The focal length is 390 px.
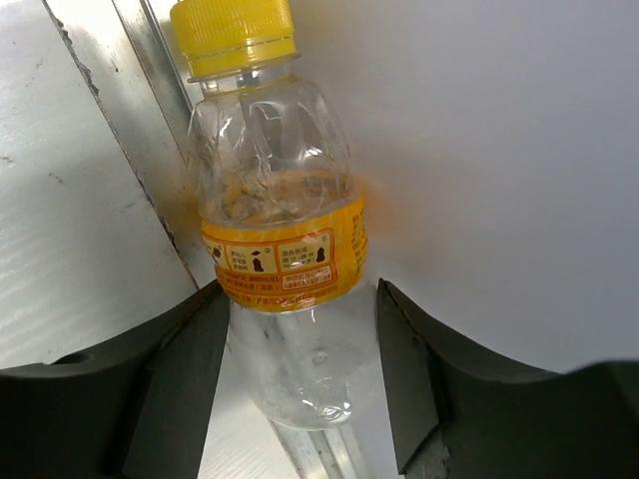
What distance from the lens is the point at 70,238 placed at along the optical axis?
0.11m

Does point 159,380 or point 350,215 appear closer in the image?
point 159,380

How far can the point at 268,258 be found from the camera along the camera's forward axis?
0.11m

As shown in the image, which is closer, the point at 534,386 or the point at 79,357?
the point at 534,386

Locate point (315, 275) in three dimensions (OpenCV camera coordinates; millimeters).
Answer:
(-1, 9, 118)

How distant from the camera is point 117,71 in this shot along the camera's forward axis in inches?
4.18

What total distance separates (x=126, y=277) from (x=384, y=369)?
8.8 cm

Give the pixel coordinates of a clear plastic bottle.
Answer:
(281, 250)

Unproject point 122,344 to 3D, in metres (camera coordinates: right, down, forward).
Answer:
(-0.043, 0.022, 0.085)

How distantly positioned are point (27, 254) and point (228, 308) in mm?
61

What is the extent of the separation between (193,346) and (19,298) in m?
0.05

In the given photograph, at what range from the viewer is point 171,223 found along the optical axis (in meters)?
0.13

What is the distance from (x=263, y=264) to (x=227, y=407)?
0.09 metres

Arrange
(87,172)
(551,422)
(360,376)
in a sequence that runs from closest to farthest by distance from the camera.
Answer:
(551,422)
(87,172)
(360,376)

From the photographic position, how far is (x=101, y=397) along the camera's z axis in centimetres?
6.1

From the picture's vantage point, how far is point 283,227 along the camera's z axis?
11.2 cm

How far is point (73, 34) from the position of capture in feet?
0.32

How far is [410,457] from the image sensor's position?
3.49 inches
